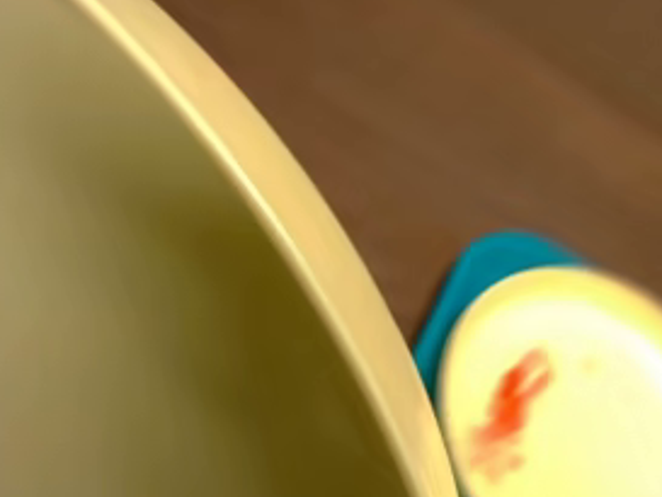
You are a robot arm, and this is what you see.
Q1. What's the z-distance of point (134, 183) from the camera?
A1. It's 0.101 m away.

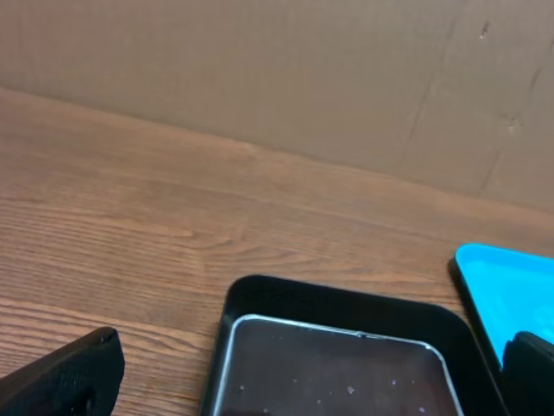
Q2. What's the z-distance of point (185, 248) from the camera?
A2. It's 0.379 m away.

